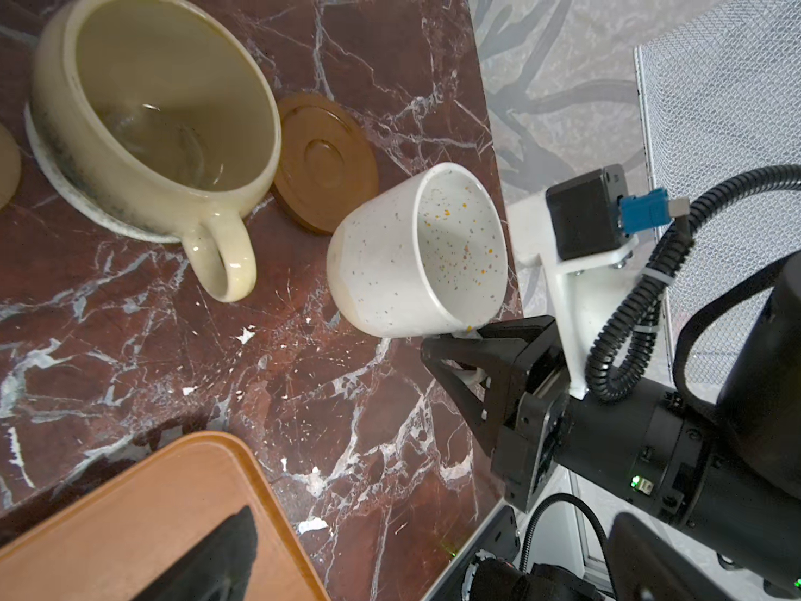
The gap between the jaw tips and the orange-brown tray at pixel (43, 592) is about 24.1 centimetres.
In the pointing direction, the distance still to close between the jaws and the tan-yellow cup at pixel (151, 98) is 19.9 centimetres.
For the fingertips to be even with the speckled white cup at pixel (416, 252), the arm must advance 11.7 centimetres.
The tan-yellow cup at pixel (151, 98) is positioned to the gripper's left.
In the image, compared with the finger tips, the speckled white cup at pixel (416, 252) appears higher.
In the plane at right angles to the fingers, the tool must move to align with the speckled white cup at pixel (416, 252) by 0.5 centimetres to the left and 3.6 centimetres up.
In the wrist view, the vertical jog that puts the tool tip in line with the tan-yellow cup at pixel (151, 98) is 10.3 centimetres up.
